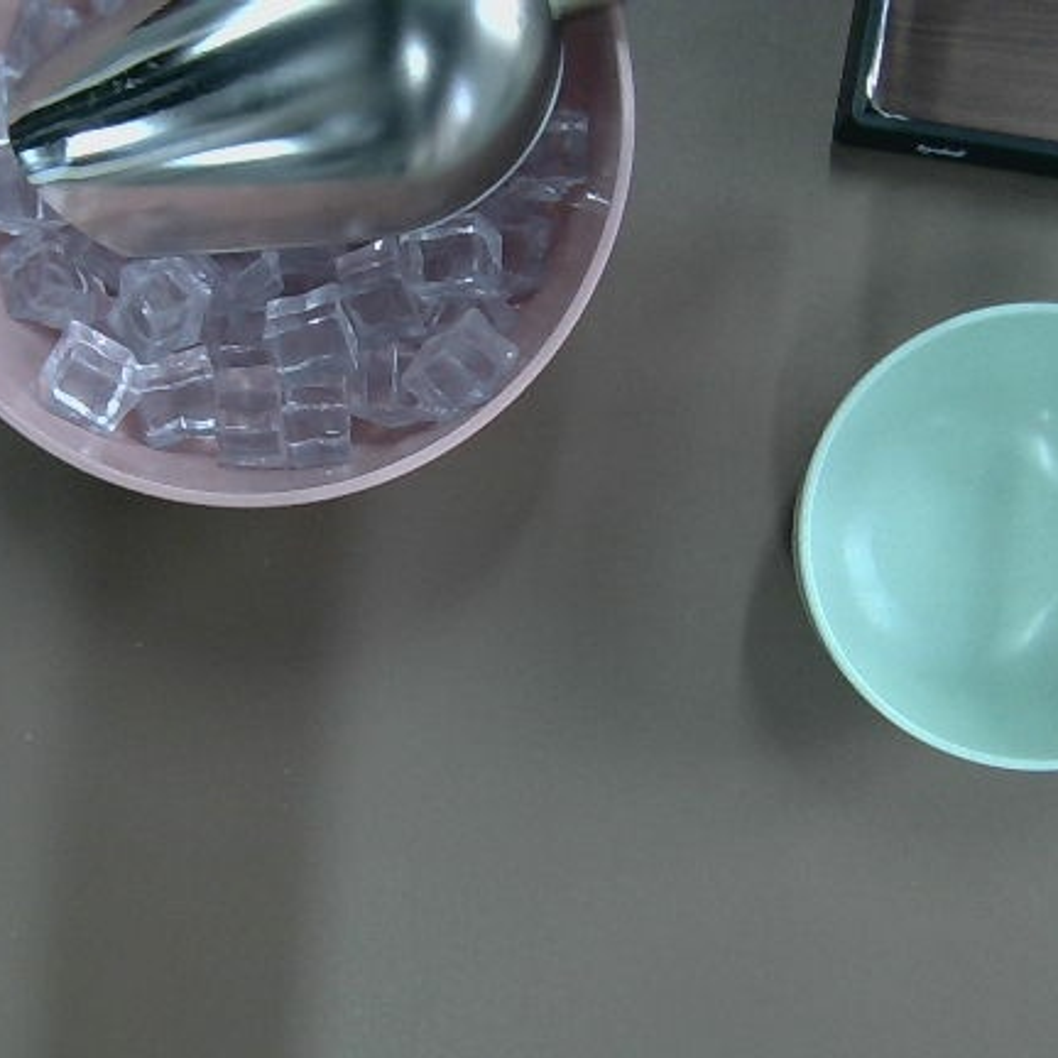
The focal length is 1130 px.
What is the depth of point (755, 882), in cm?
38.7
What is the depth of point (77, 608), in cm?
39.5
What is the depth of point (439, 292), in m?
0.327
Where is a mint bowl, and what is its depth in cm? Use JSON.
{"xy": [1002, 540], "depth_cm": 37.7}
